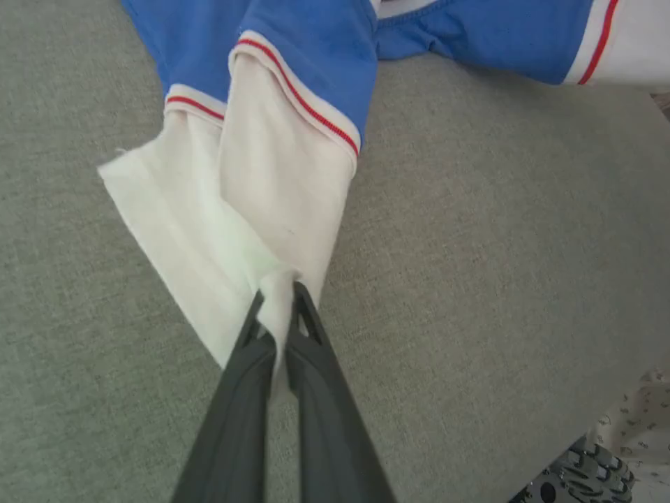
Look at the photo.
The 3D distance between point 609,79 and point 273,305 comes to 11.3 inches.
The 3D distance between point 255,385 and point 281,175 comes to 3.1 inches.
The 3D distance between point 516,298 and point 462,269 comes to 1.8 inches.
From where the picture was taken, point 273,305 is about 3.3 inches away.
